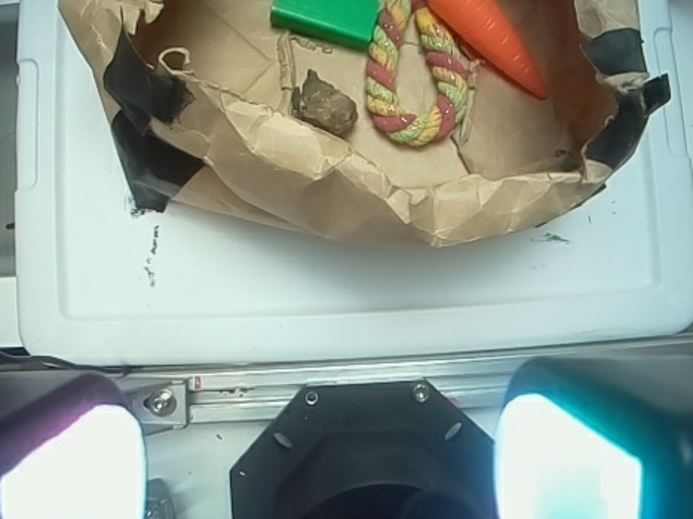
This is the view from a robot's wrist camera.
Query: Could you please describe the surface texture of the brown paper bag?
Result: The paper looks crumpled and creased.
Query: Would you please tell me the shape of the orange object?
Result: It is long and tapers to a point, like a carrot.
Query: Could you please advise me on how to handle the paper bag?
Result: Gently, to avoid tearing it.
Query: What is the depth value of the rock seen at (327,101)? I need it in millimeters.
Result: about 265 millimeters
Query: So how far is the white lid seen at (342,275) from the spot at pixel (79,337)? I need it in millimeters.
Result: about 158 millimeters
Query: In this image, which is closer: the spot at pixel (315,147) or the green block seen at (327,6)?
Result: the spot at pixel (315,147)
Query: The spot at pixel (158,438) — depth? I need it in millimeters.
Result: about 277 millimeters
